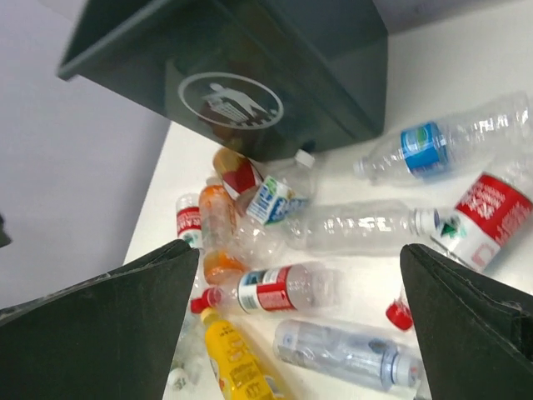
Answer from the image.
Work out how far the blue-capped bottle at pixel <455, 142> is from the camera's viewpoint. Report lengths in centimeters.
~42.5 centimeters

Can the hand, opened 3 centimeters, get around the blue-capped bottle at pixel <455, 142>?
No

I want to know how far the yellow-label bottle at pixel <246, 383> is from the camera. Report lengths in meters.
~0.456 meters

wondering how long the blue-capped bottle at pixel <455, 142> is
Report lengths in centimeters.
~21.3 centimeters

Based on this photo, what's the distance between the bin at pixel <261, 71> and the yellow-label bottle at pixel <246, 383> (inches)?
~15.0 inches

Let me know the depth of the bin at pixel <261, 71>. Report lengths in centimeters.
~39.4 centimeters

